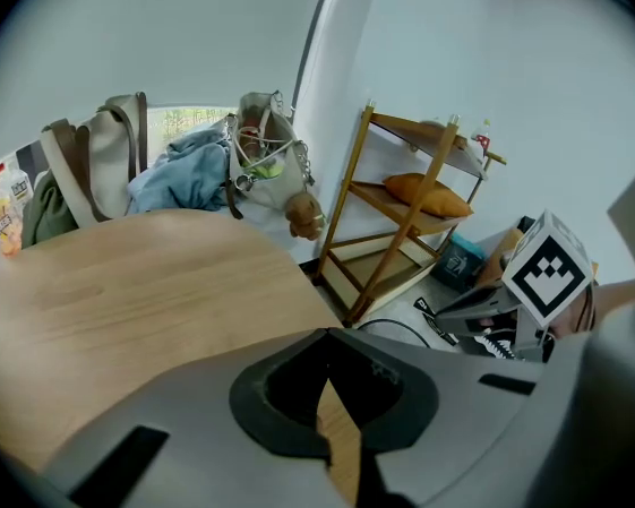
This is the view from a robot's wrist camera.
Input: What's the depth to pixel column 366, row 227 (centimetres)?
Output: 80.4 centimetres
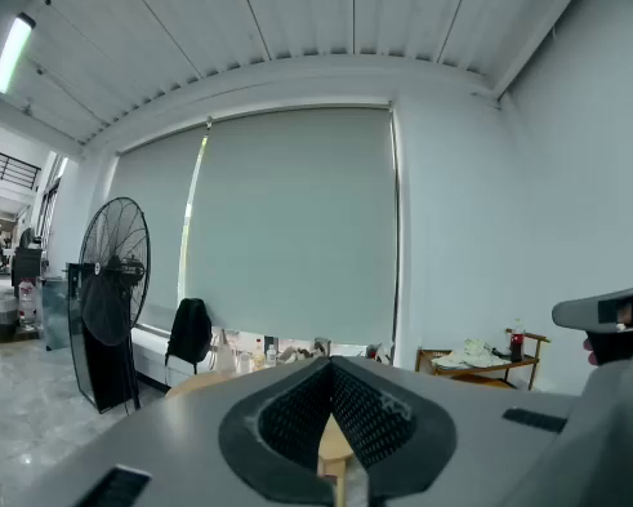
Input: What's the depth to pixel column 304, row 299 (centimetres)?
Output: 132.3 centimetres
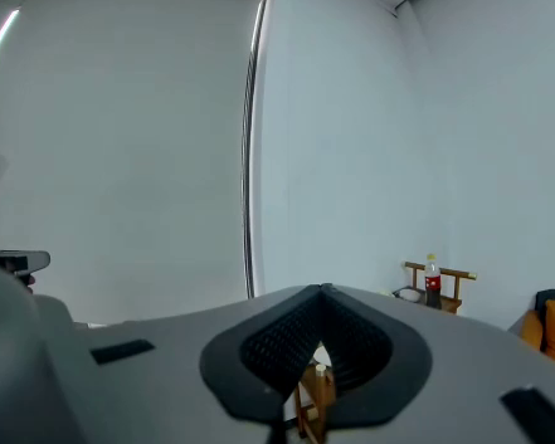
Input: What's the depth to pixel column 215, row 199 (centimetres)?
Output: 77.4 centimetres
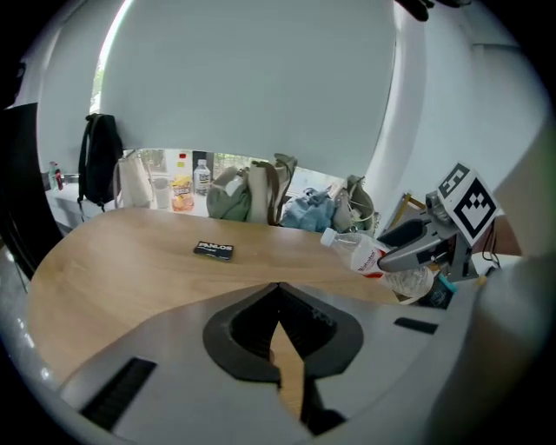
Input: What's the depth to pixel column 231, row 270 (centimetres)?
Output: 25.2 centimetres
